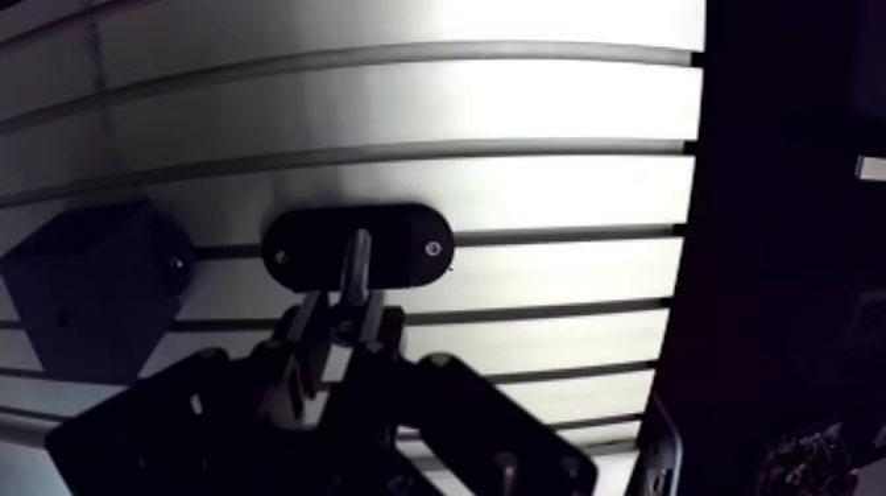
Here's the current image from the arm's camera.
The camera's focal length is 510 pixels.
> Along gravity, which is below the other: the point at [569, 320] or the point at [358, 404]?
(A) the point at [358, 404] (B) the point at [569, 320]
(B) the point at [569, 320]
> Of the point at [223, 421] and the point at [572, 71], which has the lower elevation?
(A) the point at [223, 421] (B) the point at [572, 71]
(B) the point at [572, 71]
